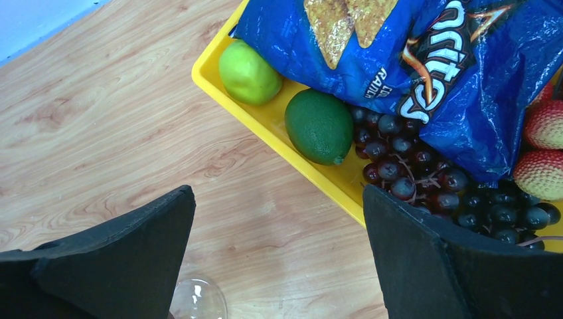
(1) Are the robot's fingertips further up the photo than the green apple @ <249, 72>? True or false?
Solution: False.
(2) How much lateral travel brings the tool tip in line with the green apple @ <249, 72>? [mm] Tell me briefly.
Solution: Probably 25 mm to the left.
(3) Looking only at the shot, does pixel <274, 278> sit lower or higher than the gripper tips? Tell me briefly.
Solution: In the shot, pixel <274, 278> appears lower than the gripper tips.
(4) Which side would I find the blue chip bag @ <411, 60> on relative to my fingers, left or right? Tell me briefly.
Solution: Should be right.
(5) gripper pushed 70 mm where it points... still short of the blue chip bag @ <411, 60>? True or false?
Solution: True.
